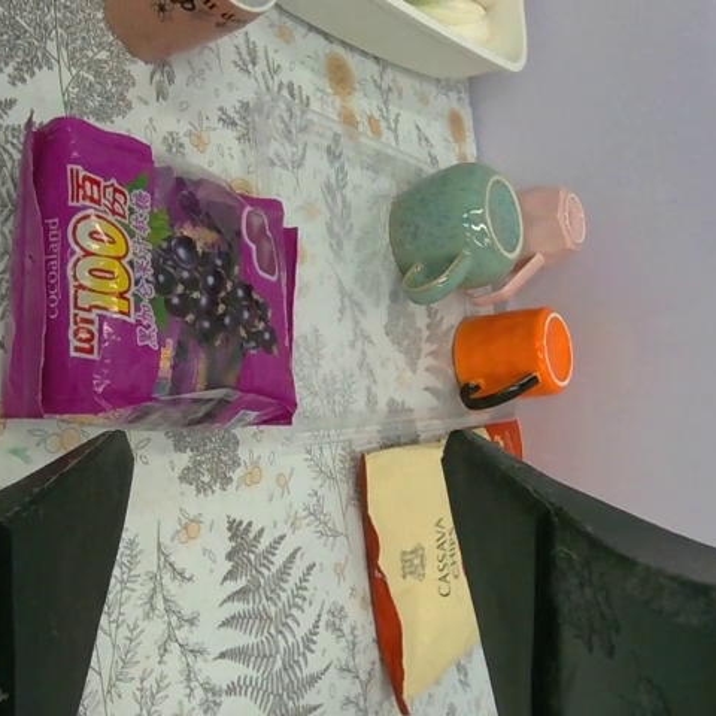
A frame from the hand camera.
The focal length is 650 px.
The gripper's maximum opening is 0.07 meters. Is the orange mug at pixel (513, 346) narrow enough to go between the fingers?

No.

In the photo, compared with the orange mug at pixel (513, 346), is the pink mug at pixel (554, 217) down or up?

Up.

